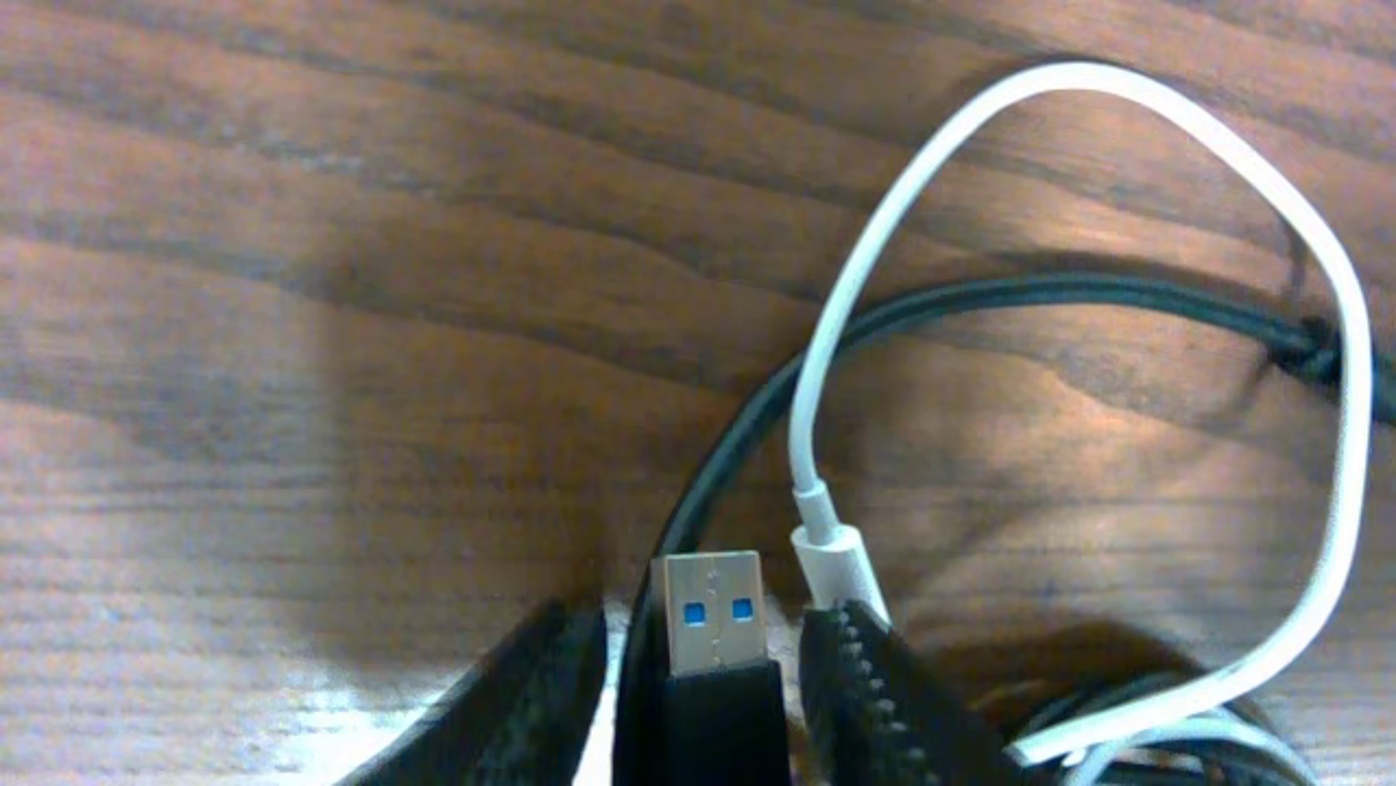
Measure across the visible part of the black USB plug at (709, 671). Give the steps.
True span ≈ 1.3 cm
Edge pixels: (669, 674), (776, 667)
Span in the image = √((776 − 669)² + (674 − 667)²) = 107 px
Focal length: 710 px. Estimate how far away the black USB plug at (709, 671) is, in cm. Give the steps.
Depth = focal length × true span ÷ span in the image = 710 × 1.3 ÷ 107 = 8.6 cm
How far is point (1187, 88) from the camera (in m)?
0.10
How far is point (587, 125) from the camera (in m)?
0.09
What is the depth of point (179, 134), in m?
0.08
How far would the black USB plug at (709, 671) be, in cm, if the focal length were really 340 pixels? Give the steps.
Depth = focal length × true span ÷ span in the image = 340 × 1.3 ÷ 107 = 4.1 cm
